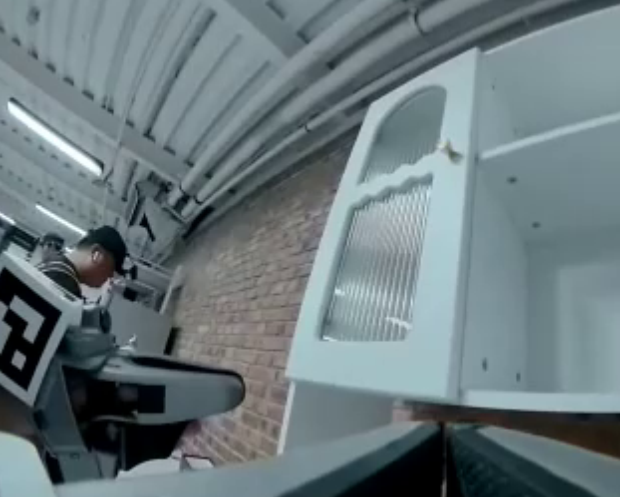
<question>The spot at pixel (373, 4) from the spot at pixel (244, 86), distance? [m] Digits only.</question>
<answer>1.328</answer>
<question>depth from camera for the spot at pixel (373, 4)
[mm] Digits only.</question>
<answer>1000</answer>
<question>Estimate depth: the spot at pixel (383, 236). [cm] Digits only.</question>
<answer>44.1</answer>
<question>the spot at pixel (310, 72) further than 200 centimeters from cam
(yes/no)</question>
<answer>no</answer>
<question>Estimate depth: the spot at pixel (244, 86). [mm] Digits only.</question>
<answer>2130</answer>
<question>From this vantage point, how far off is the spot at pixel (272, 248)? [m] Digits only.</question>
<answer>1.628</answer>
